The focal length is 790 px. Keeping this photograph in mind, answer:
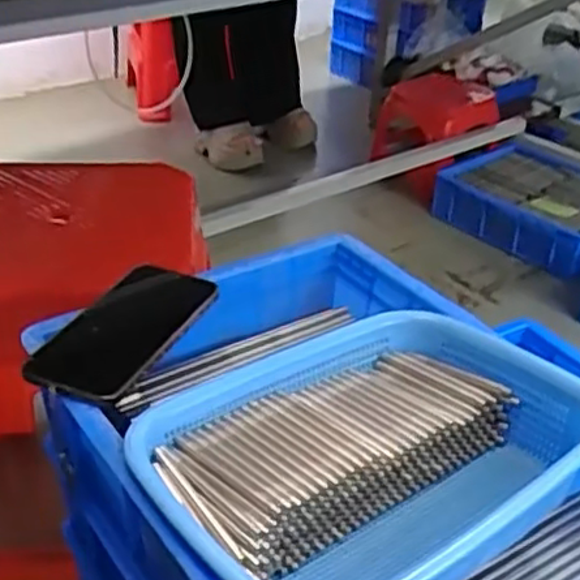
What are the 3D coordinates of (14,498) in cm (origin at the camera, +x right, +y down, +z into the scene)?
(-43.6, 33.0, 121.2)

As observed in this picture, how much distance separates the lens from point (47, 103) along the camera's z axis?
215.9cm

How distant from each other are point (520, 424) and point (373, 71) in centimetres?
223.2

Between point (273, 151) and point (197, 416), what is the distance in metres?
1.677

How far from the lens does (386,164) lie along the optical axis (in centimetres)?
181.6

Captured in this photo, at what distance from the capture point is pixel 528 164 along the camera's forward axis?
1.978 meters

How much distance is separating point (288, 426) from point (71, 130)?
184.1 cm

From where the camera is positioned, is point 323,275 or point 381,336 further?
point 323,275

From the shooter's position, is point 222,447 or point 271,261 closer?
point 222,447

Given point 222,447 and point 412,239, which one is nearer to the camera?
point 222,447

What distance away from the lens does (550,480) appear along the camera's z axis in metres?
0.447

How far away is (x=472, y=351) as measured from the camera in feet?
2.006

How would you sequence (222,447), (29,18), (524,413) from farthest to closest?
(29,18) > (524,413) > (222,447)

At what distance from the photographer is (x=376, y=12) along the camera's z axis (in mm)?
2487

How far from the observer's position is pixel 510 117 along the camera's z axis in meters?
2.066

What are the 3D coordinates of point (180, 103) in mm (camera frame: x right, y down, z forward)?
(-299, -496, 2237)

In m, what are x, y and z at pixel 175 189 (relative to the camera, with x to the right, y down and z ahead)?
(-0.126, -0.106, 0.885)

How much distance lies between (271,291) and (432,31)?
1.997 meters

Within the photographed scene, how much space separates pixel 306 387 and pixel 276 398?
0.111ft

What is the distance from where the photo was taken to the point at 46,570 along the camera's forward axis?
0.822m

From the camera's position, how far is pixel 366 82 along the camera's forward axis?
8.970 ft

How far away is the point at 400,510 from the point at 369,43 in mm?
2244

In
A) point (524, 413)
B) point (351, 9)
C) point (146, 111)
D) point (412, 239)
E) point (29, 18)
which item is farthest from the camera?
point (351, 9)
